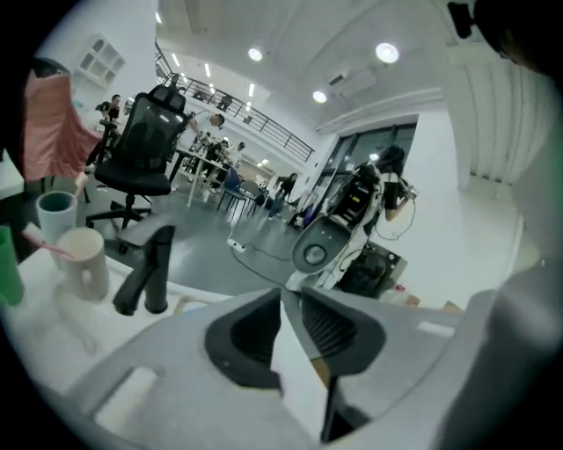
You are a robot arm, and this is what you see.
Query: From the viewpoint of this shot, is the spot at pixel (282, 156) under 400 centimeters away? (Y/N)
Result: N
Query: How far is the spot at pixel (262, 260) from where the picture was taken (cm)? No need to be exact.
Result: 154
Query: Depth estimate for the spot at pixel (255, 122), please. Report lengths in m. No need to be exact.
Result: 4.82
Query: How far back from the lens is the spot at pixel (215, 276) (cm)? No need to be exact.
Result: 92
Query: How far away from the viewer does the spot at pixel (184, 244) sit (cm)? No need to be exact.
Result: 100
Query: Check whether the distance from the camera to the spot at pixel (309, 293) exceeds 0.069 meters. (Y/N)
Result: Y
